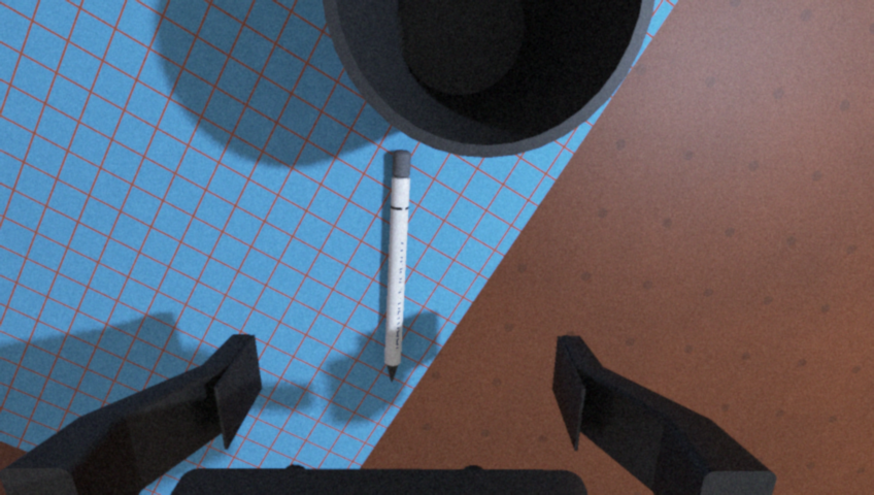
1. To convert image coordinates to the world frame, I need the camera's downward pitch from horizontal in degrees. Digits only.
72
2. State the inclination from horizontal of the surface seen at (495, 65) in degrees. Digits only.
0
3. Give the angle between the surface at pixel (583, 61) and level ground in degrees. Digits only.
81
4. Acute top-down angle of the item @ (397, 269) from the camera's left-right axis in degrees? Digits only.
86
